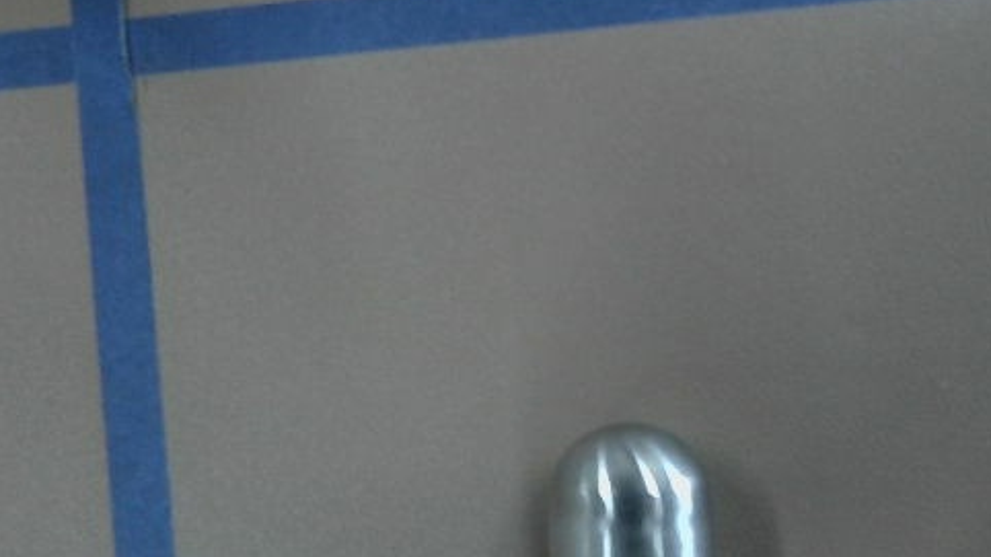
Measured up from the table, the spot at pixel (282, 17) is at 0.0 cm.
